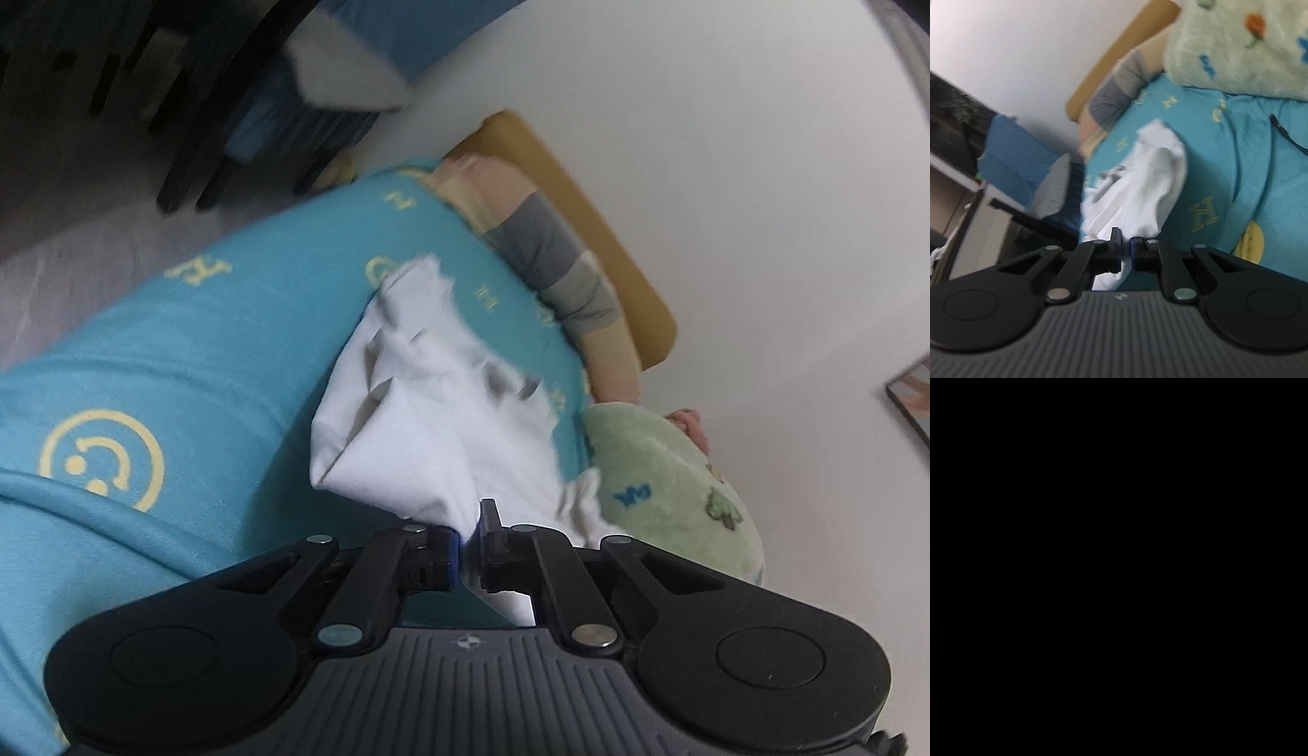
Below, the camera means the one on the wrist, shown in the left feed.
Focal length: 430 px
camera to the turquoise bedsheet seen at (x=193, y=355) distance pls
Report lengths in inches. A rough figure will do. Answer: 10 inches
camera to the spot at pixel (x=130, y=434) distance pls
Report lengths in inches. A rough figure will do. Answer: 7 inches
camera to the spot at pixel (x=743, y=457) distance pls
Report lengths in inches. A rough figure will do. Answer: 46 inches
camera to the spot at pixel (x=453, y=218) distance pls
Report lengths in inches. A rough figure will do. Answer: 28 inches
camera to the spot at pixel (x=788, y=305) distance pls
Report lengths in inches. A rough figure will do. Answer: 44 inches
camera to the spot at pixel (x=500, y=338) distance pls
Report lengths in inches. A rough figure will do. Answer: 24 inches
